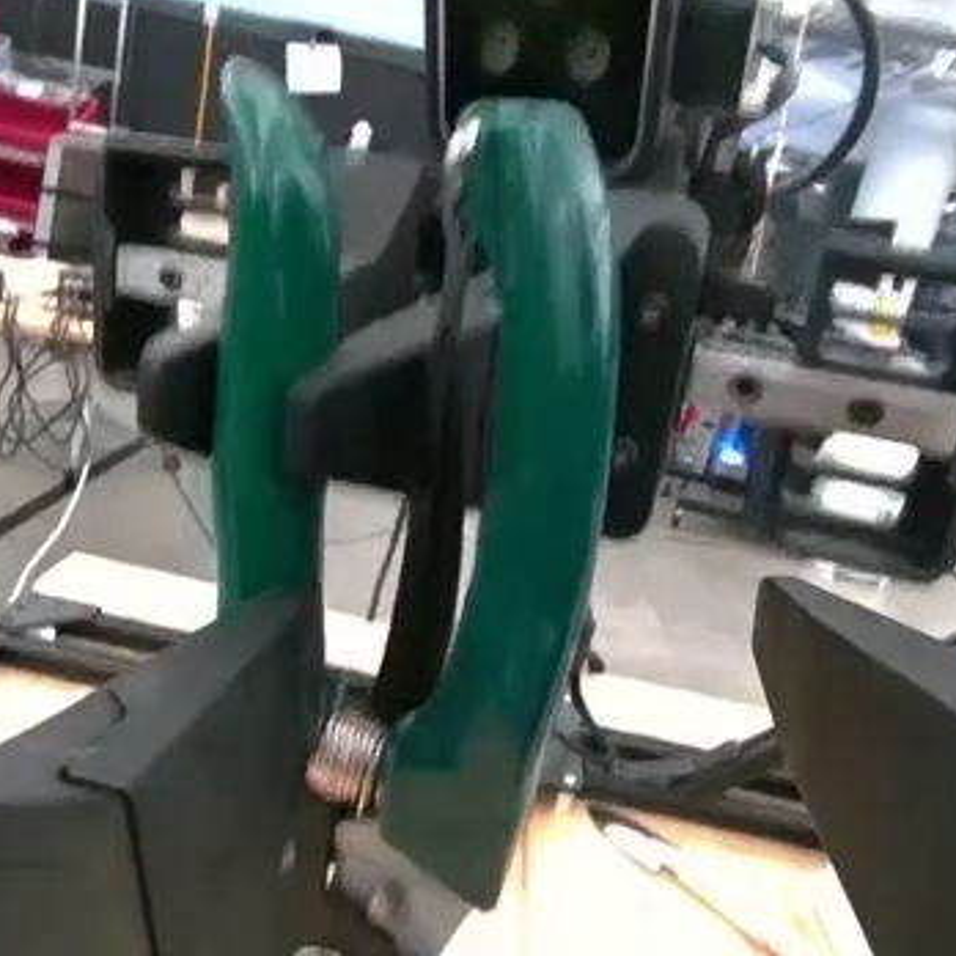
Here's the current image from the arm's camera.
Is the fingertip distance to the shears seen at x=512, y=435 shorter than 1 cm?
no

